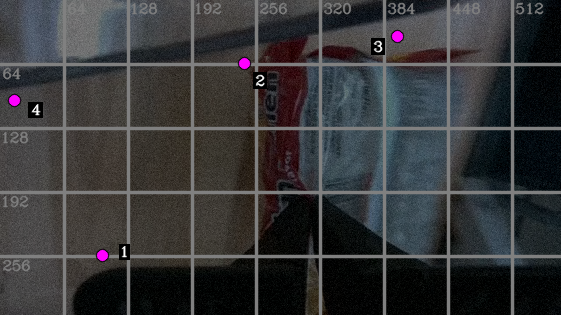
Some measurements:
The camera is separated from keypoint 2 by 13.3 cm.
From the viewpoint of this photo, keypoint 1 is 13.3 cm away.
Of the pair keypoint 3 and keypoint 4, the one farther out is keypoint 3.
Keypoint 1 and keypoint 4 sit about 7.5 cm from each other.
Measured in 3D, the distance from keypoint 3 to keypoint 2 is 9.1 cm.
